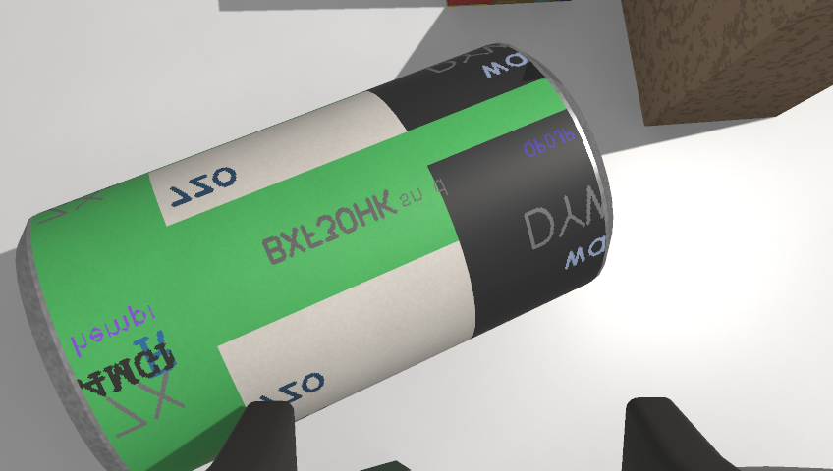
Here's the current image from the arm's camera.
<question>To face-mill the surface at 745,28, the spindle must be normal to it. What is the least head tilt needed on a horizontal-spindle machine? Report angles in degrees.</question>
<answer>Around 0°</answer>
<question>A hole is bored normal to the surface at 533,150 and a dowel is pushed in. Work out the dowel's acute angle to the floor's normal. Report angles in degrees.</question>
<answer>Around 1°</answer>
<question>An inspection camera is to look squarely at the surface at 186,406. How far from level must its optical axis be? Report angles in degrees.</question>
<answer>Around 50°</answer>
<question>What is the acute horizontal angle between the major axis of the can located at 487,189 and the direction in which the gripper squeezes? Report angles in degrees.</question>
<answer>Around 24°</answer>
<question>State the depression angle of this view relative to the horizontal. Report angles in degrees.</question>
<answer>Around 75°</answer>
